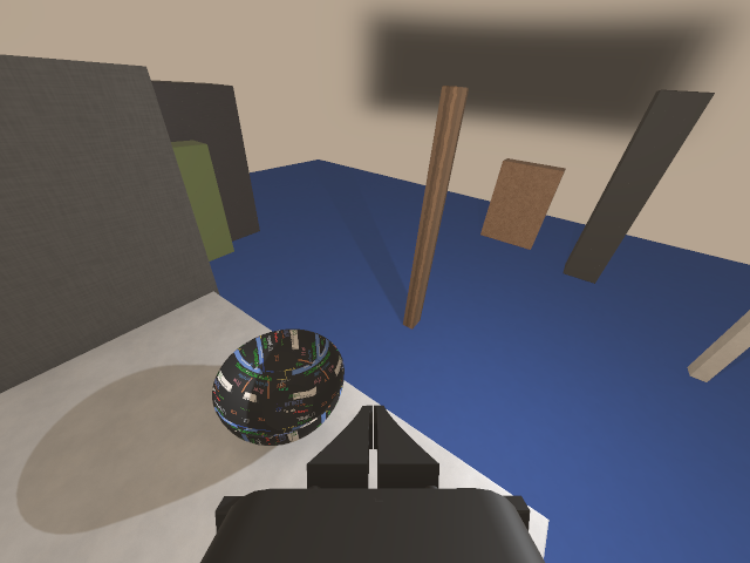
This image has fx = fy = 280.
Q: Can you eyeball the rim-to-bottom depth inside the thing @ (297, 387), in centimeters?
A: 8.3
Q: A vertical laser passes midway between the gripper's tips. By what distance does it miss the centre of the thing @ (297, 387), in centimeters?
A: 21.8
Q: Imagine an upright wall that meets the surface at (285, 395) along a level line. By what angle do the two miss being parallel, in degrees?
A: 90
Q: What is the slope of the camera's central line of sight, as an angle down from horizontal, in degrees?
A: 35
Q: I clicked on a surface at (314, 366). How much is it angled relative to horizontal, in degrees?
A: 50
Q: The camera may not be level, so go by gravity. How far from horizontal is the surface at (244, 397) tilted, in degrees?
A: 48
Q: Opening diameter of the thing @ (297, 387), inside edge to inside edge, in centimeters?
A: 17.7
